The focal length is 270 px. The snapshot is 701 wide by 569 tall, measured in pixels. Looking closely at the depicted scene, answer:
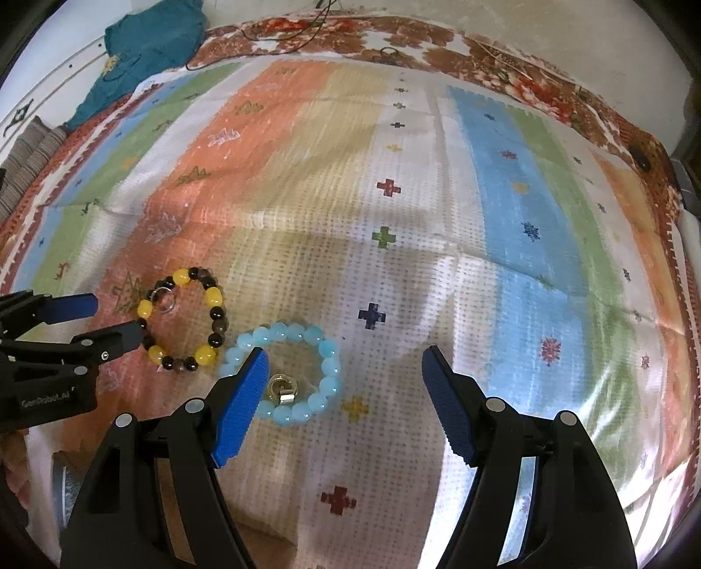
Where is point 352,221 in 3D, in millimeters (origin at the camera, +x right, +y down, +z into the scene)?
(2, -47, 191)

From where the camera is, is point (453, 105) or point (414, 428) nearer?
point (414, 428)

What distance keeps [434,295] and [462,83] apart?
1.529 ft

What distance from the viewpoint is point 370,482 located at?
12.0 cm

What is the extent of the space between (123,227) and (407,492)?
1.025 ft

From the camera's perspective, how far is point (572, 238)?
0.210 m

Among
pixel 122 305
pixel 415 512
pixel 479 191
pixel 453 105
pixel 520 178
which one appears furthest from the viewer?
pixel 453 105

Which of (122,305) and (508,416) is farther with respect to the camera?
(122,305)

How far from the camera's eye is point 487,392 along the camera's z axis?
0.474ft

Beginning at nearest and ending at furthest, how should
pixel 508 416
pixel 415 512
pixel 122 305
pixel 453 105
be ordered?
pixel 508 416 → pixel 415 512 → pixel 122 305 → pixel 453 105

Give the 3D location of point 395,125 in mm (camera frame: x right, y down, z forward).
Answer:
(51, -180, 260)

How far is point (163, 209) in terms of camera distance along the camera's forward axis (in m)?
0.199

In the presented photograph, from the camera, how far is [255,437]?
5.18 inches

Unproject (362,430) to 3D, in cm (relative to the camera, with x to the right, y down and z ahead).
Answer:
(0.7, 8.0, 13.4)

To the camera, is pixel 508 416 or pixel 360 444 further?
pixel 360 444

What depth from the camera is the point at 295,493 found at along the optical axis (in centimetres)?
11.8

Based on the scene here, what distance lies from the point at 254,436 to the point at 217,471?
0.120ft

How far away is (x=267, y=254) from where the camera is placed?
0.181m

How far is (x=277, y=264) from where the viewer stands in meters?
0.178

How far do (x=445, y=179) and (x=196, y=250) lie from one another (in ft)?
0.722

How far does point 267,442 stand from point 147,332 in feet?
0.378

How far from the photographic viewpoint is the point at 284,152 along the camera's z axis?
23.1 centimetres

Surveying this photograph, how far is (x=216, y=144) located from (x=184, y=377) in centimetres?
23.8
